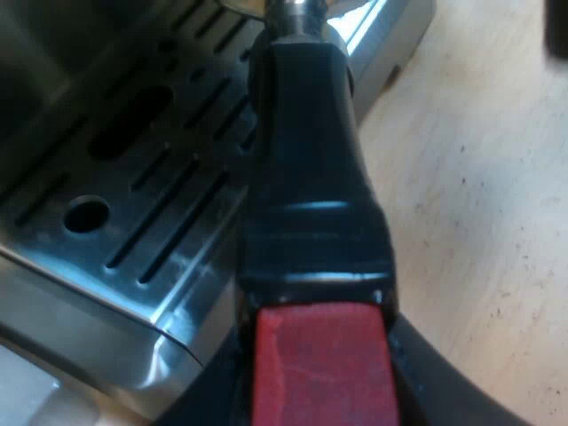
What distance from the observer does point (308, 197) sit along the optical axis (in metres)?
0.091

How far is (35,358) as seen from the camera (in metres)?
0.212

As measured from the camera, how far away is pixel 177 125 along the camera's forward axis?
26.7cm

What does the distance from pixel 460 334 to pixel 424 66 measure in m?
0.197

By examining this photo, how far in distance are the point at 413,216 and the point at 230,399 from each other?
0.232 metres

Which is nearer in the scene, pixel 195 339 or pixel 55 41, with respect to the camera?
pixel 195 339

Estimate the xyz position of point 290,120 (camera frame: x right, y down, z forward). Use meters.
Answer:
(0.000, -0.021, 0.107)

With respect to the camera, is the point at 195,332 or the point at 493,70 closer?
the point at 195,332

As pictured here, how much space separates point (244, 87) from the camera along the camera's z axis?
28.1cm

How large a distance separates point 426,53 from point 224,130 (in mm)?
186

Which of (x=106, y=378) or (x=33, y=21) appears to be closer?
(x=106, y=378)

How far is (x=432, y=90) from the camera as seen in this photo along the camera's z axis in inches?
14.09

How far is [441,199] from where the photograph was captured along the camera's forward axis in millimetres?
307

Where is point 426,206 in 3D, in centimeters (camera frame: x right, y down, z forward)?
(7.6, -1.2, 30.4)

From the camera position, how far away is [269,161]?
0.099 m

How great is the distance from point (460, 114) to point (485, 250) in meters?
0.103

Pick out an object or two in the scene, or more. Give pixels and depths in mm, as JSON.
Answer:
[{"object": "glossy black plastic handle", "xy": [306, 160], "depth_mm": 97}]

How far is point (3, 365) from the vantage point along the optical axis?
0.204m
